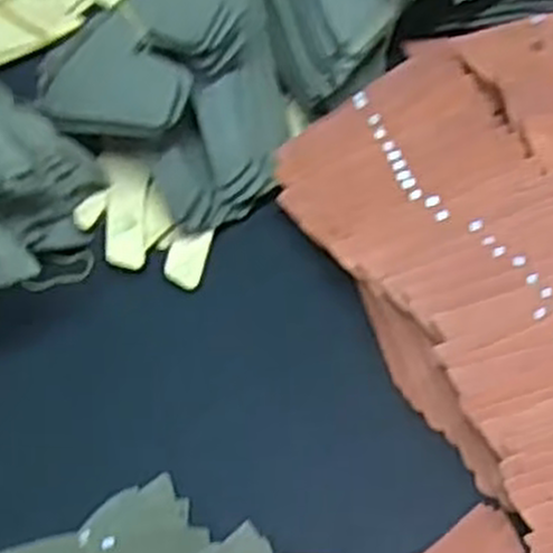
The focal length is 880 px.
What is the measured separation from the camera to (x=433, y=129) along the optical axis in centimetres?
70.6

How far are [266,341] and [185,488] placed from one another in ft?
0.41

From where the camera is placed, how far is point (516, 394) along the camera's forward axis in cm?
59.4

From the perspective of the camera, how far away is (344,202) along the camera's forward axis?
0.69 metres

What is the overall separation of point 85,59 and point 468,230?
310 millimetres

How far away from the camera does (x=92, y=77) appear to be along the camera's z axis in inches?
26.96

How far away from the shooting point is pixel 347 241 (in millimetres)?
661

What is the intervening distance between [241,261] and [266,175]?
0.07m

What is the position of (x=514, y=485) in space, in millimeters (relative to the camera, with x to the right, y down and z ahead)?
(155, 136, 562)

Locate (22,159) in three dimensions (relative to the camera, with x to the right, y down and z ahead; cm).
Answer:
(-17.5, -7.9, 62.6)

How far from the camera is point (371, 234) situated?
0.66m

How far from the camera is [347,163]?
706mm

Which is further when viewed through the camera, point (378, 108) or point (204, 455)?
point (378, 108)

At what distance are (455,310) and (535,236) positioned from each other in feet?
0.29

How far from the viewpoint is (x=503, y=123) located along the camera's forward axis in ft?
2.26

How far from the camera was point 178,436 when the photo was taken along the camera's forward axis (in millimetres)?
653

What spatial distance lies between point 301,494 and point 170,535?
0.10 m

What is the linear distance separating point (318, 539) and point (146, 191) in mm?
305

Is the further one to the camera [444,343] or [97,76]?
[97,76]

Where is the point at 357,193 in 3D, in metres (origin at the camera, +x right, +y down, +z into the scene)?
(0.061, -0.061, 0.687)
